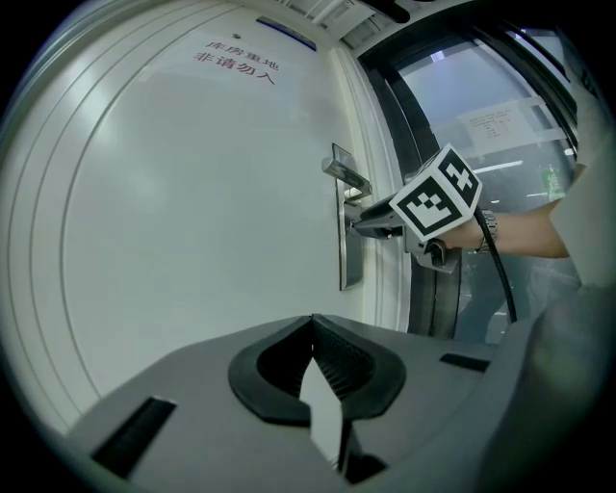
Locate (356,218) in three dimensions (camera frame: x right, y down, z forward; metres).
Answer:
(0.107, -0.060, 0.308)

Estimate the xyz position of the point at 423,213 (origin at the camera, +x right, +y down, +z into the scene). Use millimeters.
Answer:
(121, -34, 128)

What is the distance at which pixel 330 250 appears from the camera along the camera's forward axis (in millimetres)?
270

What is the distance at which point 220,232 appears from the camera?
162 millimetres

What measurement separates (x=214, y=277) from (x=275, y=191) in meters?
0.148

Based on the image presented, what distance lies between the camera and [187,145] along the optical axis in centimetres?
13.4

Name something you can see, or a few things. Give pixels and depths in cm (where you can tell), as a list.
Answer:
- door (193,212): 14.3 cm
- plate (346,246): 28.7 cm
- glass panel (500,125)
- red-lettered sign (236,66)

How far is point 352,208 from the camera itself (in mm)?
302

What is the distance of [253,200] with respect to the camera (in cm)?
19.0

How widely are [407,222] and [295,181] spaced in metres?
0.181

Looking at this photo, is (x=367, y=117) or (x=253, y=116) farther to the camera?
(x=367, y=117)

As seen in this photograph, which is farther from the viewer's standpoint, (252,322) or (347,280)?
(347,280)

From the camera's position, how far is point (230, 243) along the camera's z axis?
16.9cm

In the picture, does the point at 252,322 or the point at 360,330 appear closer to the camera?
the point at 360,330

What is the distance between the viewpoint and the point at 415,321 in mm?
448

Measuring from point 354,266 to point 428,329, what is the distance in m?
0.550

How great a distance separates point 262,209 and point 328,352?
184 millimetres

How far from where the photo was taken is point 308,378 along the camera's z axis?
0.213 meters
